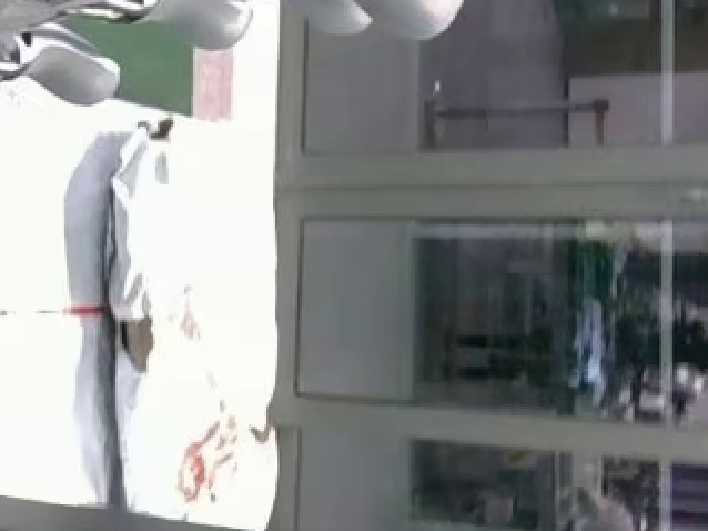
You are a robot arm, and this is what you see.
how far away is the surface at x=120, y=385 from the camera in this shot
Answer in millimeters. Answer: Depth: 437 millimeters.
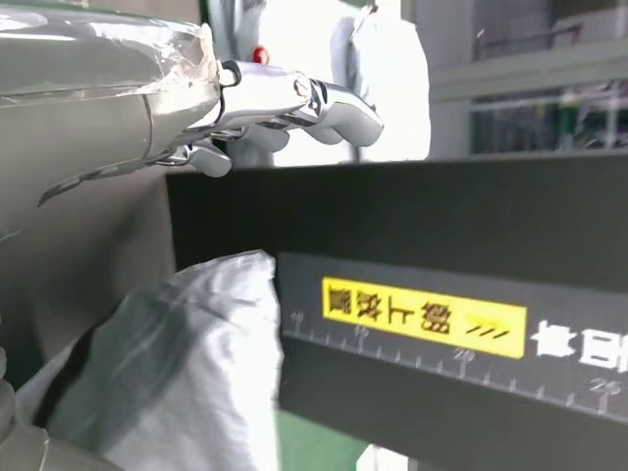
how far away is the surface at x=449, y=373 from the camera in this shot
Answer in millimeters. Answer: Depth: 195 millimeters.
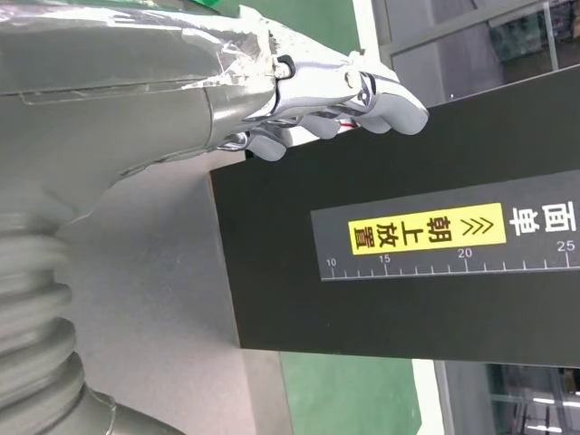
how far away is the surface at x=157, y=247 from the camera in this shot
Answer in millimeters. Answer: Depth: 275 millimeters.
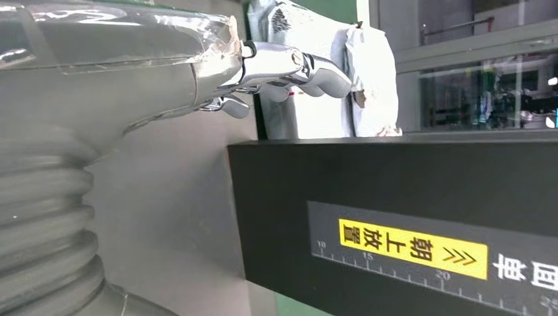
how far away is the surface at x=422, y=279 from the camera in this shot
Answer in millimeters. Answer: Depth: 184 millimeters.
